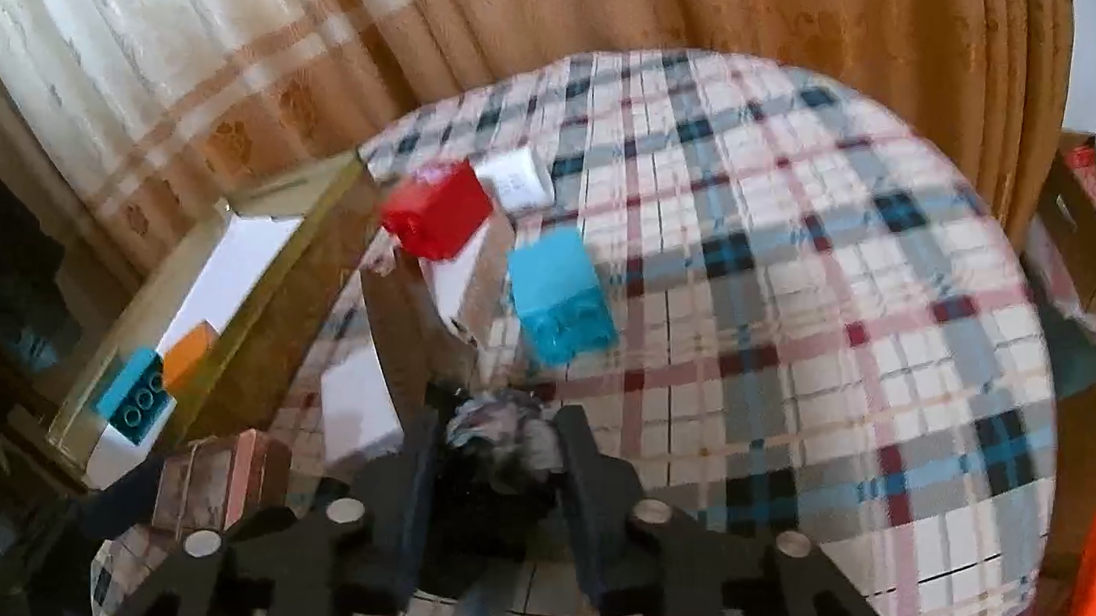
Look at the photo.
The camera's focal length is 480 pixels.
**I want to know how far the red block is from the camera. (in inches) Reply in plain English.**
The red block has a depth from the camera of 8.4 inches.

**Not the length, the width: how wide is the red block in inches? Reply in plain English.**
A gripper closing on the red block needs an opening of about 1.9 inches.

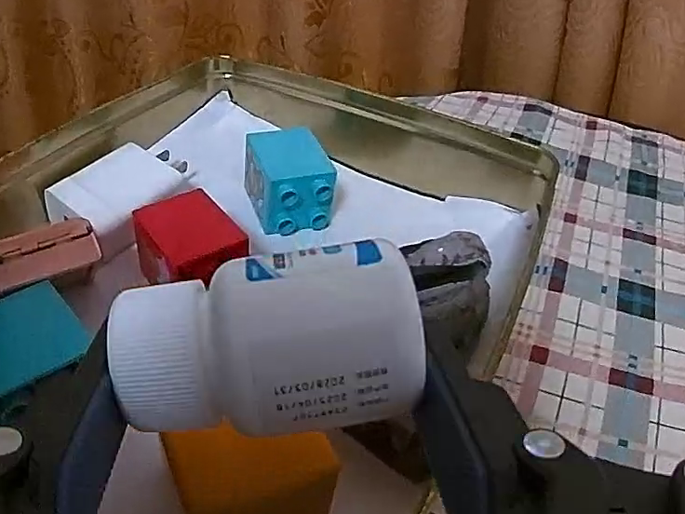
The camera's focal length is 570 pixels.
**I want to know how far the white pill bottle is from the camera. (in inches) Reply in plain English.**
The white pill bottle has a depth from the camera of 3.7 inches.

**Not the length, the width: how wide is the white pill bottle in inches? Reply in plain English.**
A gripper closing on the white pill bottle needs an opening of about 1.3 inches.

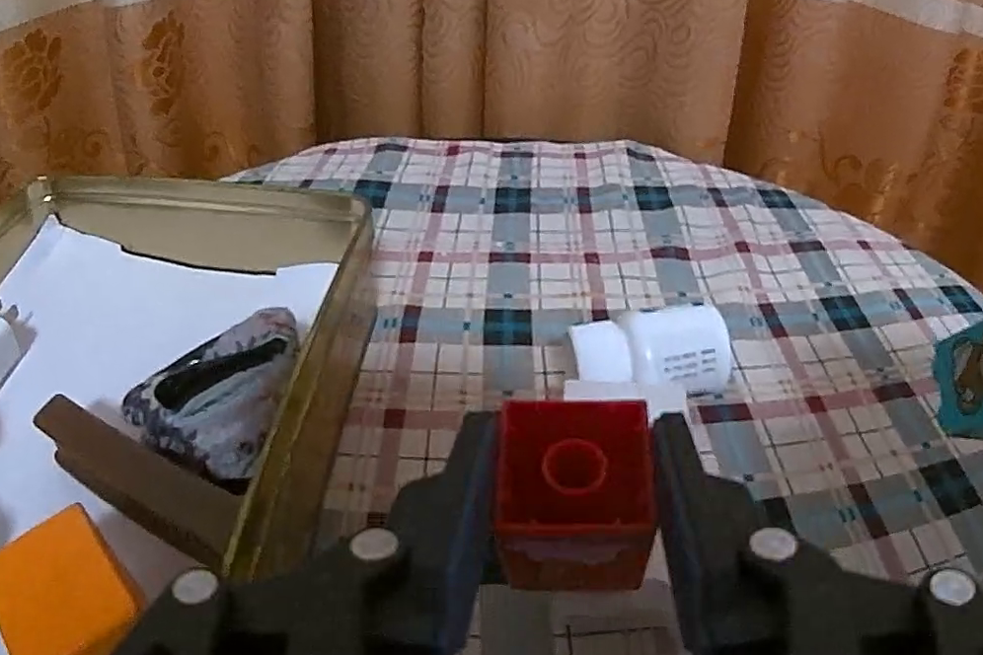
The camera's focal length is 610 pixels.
**I want to know how far the white bottle at (668, 345) is from the camera. (in inches) Reply in plain English.**
The white bottle at (668, 345) has a depth from the camera of 8.2 inches.

**Not the length, the width: how wide is the white bottle at (668, 345) in inches? Reply in plain English.**
A gripper closing on the white bottle at (668, 345) needs an opening of about 1.1 inches.

